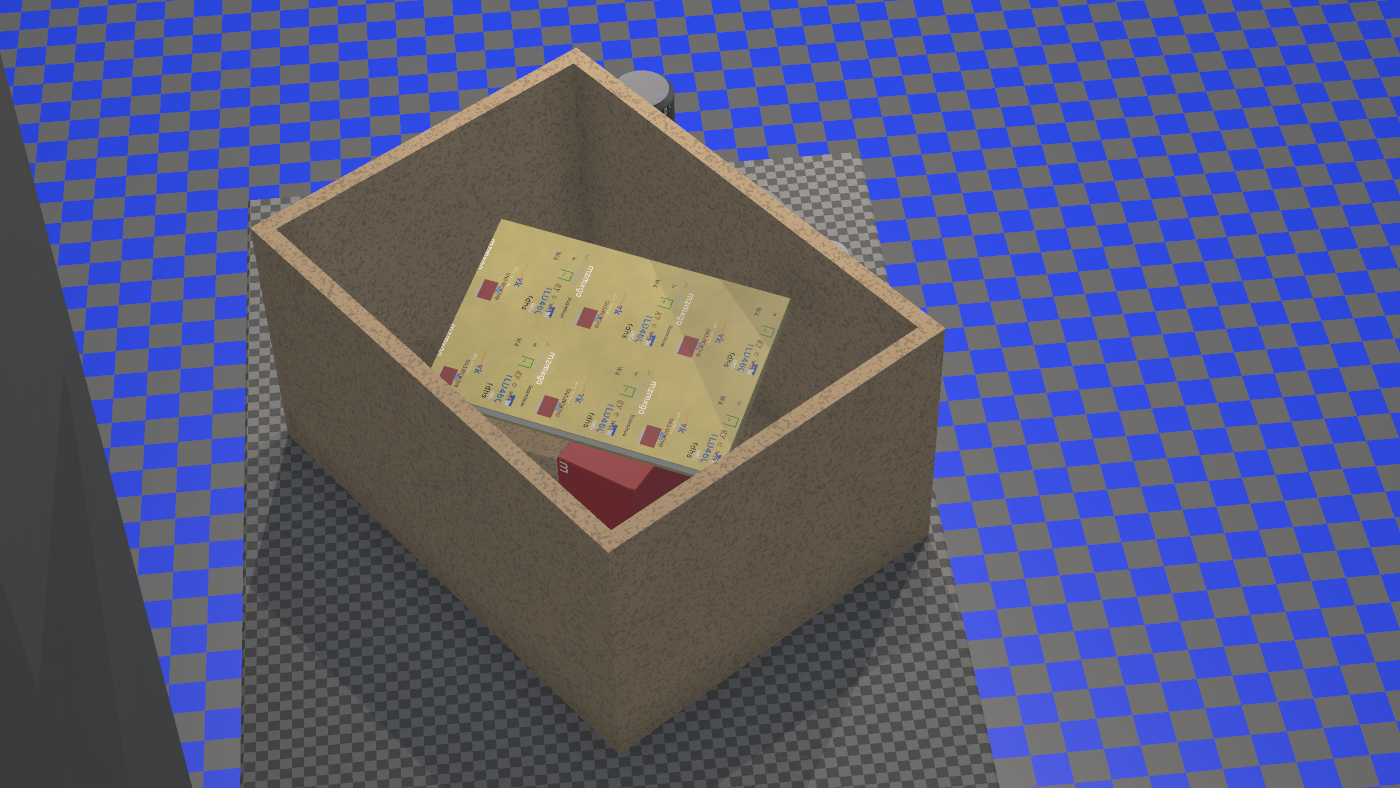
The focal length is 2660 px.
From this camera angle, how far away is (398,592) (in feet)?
6.403

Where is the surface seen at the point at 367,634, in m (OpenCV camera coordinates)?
(-0.240, 0.174, 1.926)

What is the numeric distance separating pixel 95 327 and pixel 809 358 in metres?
1.637

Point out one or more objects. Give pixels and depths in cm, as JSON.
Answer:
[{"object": "book", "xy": [610, 348], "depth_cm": 189.1}]

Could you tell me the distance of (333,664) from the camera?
6.258 feet

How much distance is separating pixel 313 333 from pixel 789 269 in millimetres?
345

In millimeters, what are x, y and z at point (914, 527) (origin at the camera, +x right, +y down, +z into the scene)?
(158, 98, 1962)

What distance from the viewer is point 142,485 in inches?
125.34

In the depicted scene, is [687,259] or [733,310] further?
[687,259]

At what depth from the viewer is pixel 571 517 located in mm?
1711

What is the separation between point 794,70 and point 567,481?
6.044ft

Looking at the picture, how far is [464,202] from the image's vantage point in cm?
202.3

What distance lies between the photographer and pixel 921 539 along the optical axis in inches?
77.98

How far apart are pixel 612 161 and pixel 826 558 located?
0.368 m

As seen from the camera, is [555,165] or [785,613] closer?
[785,613]

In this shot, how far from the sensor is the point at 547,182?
207.8cm

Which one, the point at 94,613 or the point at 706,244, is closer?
the point at 706,244

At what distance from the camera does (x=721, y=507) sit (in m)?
1.755
